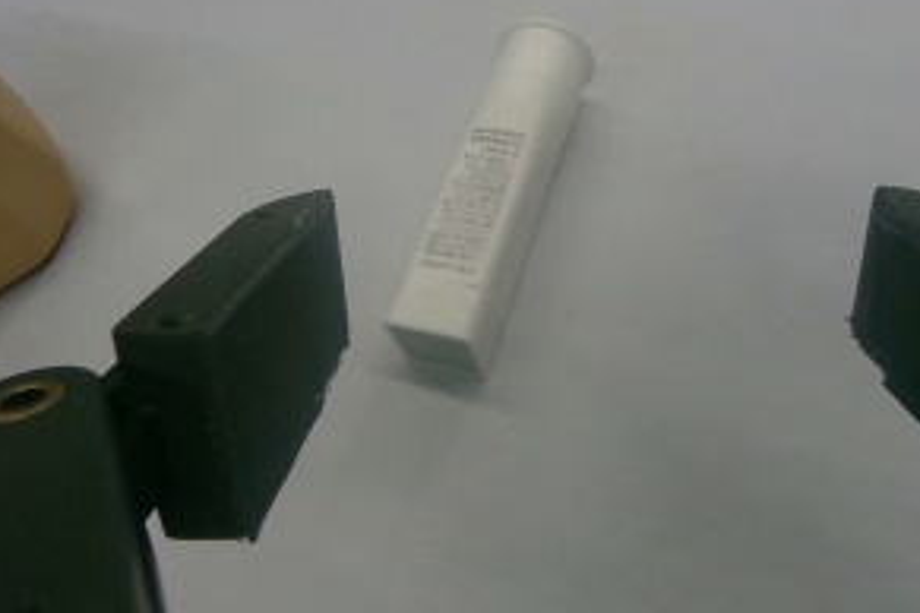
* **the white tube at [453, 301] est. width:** 2.1 centimeters
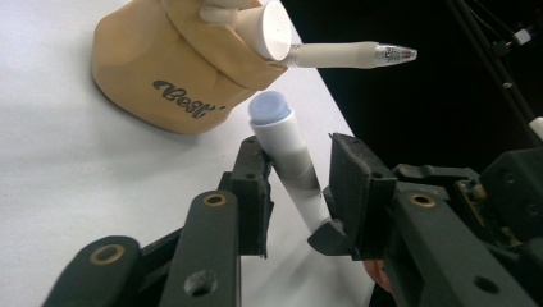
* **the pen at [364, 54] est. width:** 1.0 centimeters
